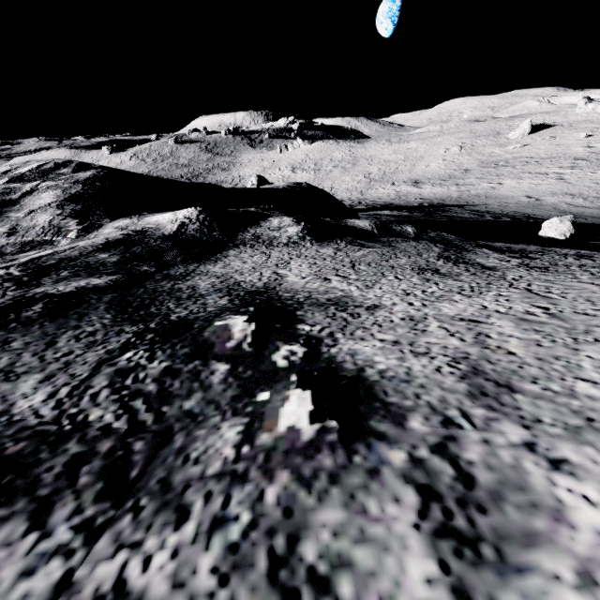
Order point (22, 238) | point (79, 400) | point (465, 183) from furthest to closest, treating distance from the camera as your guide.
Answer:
point (465, 183)
point (22, 238)
point (79, 400)

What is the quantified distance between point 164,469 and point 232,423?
19 cm

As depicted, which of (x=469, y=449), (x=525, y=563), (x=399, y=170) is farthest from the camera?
(x=399, y=170)

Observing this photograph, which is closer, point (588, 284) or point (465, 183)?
point (588, 284)

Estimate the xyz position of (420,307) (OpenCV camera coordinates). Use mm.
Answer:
(574, 38, 1430)

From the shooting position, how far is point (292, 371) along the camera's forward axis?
106cm

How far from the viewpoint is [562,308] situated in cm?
129

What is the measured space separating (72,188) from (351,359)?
5.13 meters

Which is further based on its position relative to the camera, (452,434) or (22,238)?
(22,238)

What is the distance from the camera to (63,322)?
1420 millimetres

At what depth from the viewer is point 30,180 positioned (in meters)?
4.73

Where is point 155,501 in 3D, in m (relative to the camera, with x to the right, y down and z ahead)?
(-0.32, 0.44, 0.66)

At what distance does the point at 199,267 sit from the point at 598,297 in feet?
7.65

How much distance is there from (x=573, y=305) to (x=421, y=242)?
169 centimetres

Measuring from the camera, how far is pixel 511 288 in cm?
158

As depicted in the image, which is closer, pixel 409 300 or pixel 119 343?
pixel 119 343

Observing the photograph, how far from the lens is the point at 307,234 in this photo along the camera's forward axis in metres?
3.04

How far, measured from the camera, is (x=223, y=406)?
94cm

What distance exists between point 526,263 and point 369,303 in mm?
1262

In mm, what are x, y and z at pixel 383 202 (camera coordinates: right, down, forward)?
(7713, -9006, 27578)

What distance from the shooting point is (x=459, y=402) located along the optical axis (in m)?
0.82

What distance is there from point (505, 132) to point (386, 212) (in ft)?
160

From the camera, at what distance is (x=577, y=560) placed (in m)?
0.49
